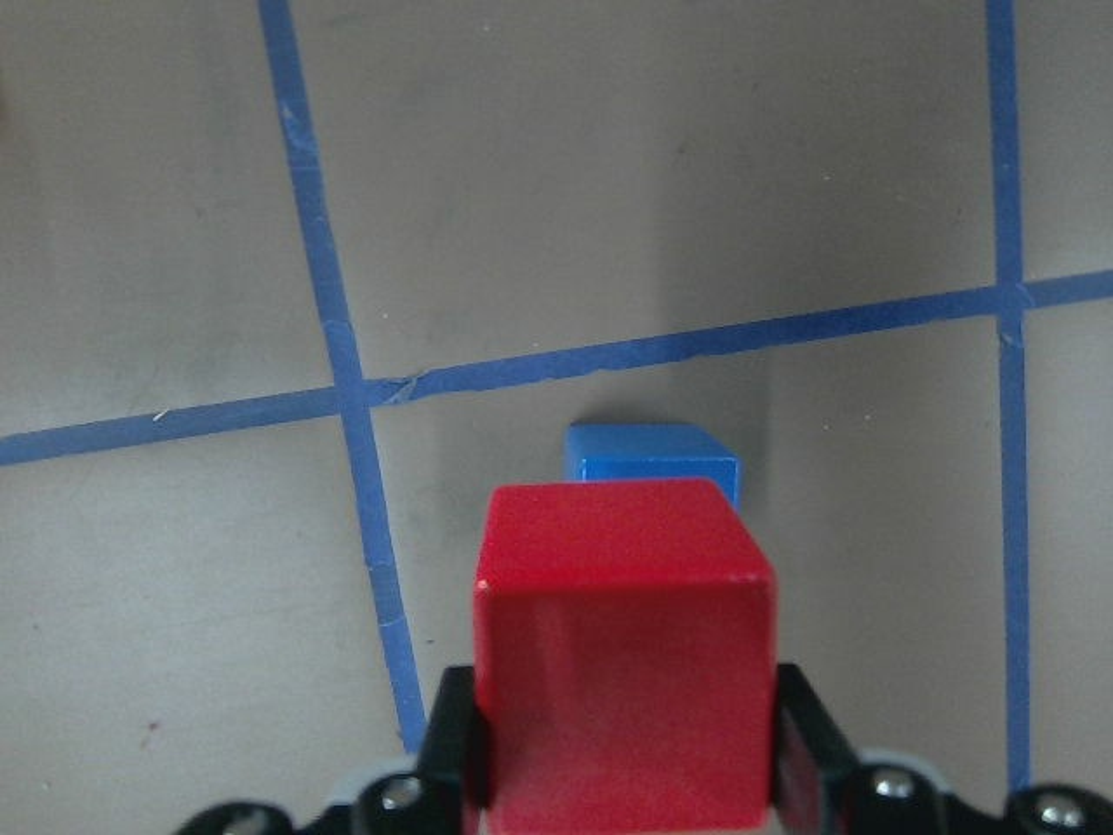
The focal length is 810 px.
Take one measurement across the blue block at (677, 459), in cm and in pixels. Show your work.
Physical span ≈ 6.1 cm
Edges: (564, 440), (742, 470)
Apparent span = √((742 - 564)² + (470 - 440)²) = 181 px
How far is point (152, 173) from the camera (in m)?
0.260
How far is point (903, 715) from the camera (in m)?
0.318
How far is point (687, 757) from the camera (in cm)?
13.7
